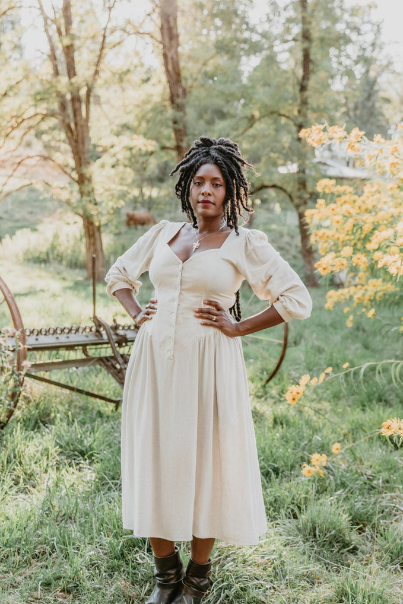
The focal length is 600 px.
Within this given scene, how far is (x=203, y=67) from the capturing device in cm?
1138

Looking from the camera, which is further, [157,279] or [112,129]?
[112,129]

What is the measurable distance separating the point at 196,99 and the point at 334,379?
7017mm

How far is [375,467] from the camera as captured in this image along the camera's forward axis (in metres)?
3.96

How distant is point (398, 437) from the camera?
14.8ft

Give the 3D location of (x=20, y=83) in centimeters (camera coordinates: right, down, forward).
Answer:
(-303, -366, 1002)

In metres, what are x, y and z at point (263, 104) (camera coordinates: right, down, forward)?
(1.10, -3.47, 10.47)

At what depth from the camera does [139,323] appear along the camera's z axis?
266 centimetres

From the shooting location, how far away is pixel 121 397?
495 centimetres

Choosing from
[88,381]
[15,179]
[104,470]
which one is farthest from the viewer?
[15,179]

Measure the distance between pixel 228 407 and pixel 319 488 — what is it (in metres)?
1.60

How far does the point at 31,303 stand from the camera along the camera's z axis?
311 inches

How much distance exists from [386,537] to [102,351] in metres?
3.77

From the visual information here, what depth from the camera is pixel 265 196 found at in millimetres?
12994

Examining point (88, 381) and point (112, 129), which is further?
point (112, 129)

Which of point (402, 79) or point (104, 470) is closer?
point (104, 470)

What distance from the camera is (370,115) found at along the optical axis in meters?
22.5

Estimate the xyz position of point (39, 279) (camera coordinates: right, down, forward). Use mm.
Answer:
(-2872, -406, 10666)

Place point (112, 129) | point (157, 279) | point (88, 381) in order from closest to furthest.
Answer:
point (157, 279) → point (88, 381) → point (112, 129)

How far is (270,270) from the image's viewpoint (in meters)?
2.56

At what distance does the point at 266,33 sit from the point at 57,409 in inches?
327

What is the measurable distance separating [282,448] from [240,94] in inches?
309

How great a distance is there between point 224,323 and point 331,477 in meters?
1.76
